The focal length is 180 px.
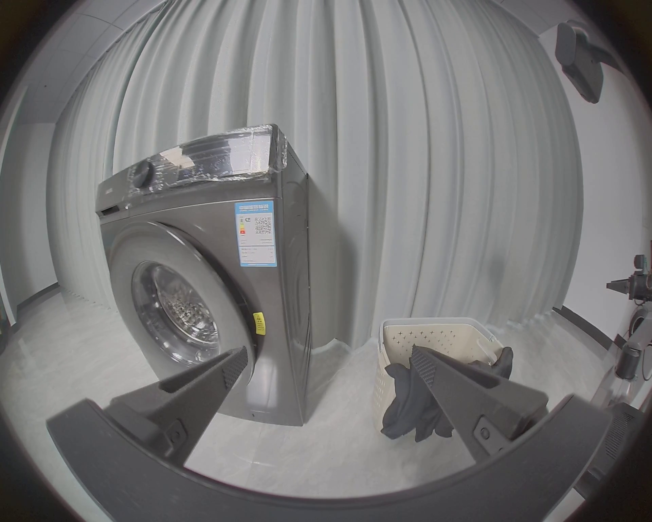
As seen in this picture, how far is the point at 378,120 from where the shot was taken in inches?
22.86

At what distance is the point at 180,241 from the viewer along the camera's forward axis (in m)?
0.241

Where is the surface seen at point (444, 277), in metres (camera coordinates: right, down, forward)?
(0.548, 0.077, 0.723)

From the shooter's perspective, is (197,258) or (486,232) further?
(486,232)

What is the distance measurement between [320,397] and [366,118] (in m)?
1.105

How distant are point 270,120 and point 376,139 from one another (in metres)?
0.436

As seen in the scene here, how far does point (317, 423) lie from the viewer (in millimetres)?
489

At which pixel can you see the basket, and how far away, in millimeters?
(435, 326), 538 millimeters

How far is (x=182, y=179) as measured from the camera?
0.795ft

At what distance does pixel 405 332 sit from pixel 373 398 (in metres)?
0.288

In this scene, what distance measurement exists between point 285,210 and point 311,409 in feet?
2.280

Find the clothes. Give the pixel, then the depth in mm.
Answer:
(415, 409), 278 mm

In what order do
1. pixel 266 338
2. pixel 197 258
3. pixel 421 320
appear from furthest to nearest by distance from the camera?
pixel 421 320, pixel 266 338, pixel 197 258

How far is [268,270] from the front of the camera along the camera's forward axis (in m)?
0.298

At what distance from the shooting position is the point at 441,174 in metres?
0.635

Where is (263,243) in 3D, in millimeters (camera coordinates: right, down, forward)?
(-103, -29, 284)

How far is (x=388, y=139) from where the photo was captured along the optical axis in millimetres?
644

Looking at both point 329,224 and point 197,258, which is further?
point 329,224

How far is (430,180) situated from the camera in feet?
2.157
